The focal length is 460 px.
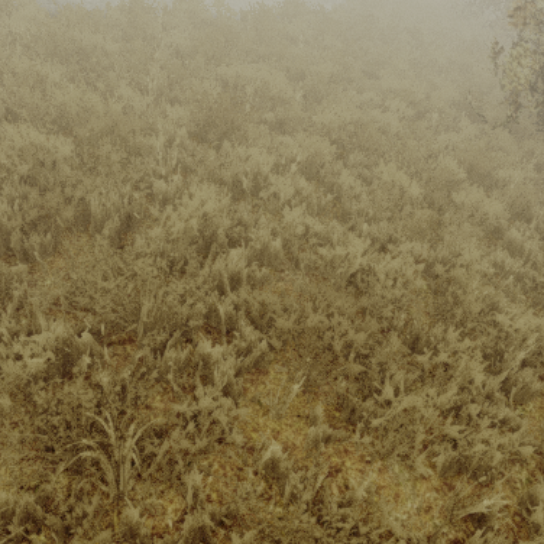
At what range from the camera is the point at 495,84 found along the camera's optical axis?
32.7 feet

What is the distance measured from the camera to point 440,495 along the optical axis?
3064mm

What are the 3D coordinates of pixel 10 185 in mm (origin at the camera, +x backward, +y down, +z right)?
(-4232, -742, -2145)

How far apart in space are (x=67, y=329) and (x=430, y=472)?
2.58 meters

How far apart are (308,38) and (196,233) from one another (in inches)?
315

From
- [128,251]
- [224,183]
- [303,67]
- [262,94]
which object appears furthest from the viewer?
[303,67]

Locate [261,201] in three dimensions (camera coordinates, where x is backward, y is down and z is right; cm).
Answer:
(-506, -77, -9)

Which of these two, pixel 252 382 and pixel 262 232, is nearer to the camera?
pixel 252 382

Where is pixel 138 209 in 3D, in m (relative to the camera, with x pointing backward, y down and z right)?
(-4.44, -0.59, -1.18)

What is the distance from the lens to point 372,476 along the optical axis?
3.11 metres

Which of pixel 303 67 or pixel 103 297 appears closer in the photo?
pixel 103 297

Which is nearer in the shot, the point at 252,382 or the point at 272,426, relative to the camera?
the point at 272,426

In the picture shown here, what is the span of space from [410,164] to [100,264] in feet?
14.0

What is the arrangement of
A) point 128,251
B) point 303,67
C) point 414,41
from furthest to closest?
1. point 414,41
2. point 303,67
3. point 128,251

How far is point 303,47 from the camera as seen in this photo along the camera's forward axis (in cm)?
935

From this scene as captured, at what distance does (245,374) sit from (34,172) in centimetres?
272

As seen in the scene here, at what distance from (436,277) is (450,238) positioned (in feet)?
1.44

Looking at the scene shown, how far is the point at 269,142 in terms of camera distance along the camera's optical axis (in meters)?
5.95

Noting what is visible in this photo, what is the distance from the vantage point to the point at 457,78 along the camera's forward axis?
10474 mm

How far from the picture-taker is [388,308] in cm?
382

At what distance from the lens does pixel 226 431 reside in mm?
2855

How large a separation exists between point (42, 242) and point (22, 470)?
1.83 metres

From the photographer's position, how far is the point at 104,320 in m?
3.42
